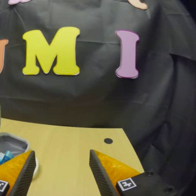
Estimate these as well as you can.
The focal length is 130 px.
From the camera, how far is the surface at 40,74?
77.6cm.
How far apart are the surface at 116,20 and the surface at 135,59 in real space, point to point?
31.9cm.
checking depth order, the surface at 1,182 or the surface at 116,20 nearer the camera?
The surface at 1,182.
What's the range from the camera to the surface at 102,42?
77.7cm.
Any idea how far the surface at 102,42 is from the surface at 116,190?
84.8cm.
